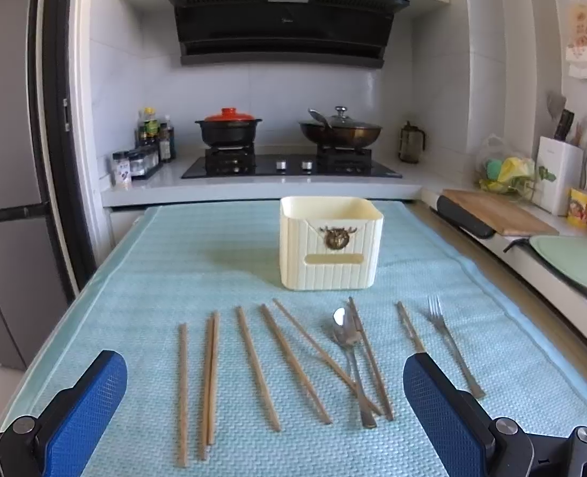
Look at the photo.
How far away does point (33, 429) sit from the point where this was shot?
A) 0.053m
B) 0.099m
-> A) 0.053m
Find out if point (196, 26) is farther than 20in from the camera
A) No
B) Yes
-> B) Yes
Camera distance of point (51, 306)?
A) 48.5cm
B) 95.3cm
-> B) 95.3cm
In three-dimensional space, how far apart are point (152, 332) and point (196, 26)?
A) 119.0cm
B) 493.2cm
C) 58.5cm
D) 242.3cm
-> A) 119.0cm
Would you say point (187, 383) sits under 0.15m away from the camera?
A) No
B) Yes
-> A) No
